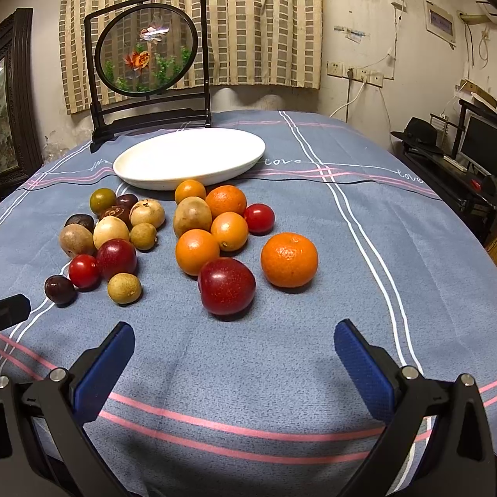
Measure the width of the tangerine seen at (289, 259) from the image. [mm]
Around 44 millimeters across.
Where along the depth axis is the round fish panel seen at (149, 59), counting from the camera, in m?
Around 0.460 meters.
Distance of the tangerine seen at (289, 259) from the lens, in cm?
Looks like 17.0 centimeters.
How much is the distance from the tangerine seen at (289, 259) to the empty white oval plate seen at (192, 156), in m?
Estimated: 0.320 meters.
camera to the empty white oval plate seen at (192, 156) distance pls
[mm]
Depth: 405 millimeters.
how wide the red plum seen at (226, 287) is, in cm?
Something like 3.8 centimeters.
